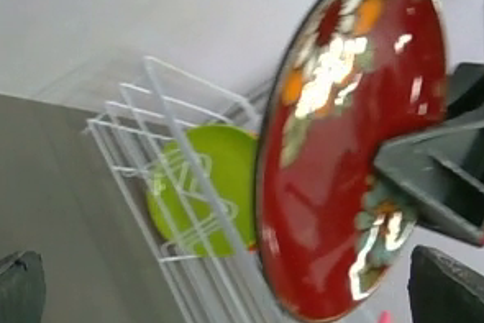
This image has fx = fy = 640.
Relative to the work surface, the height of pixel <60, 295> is 0.0 centimeters.
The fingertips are 25.7 centimeters off the work surface.
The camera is 31.3 centimeters above the work surface.
